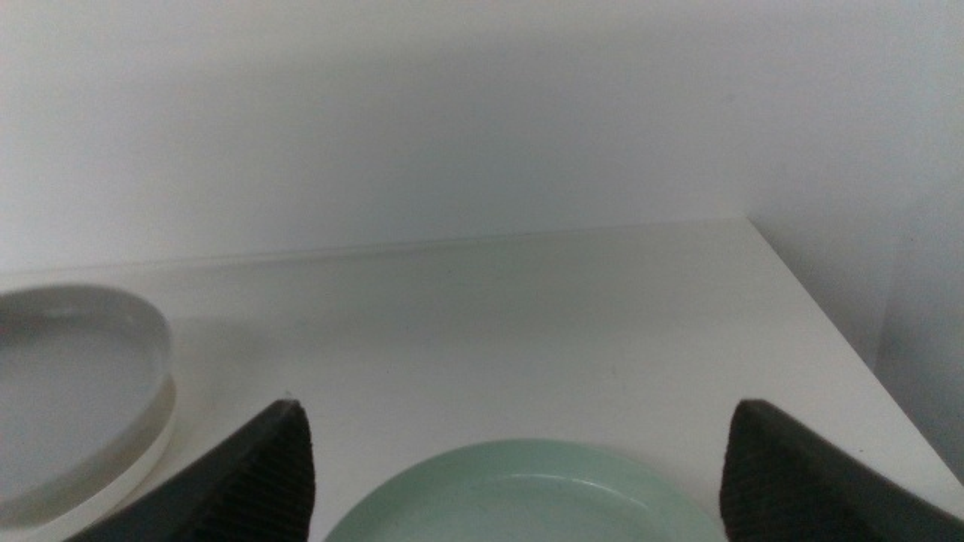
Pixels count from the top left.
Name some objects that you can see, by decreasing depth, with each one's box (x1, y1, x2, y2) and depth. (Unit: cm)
gray bowl: [0, 285, 175, 528], 47.8 cm
green plate: [327, 440, 726, 542], 35.0 cm

